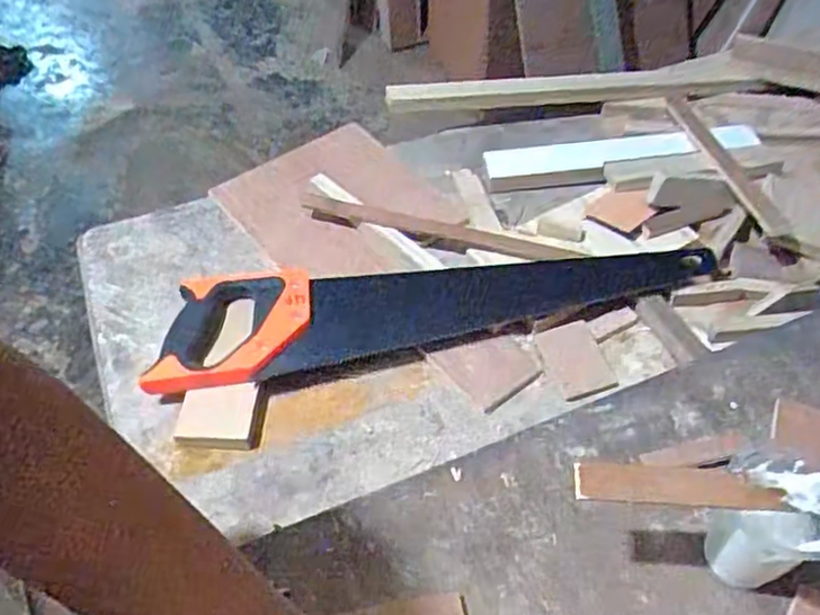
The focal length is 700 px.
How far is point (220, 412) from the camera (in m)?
0.598
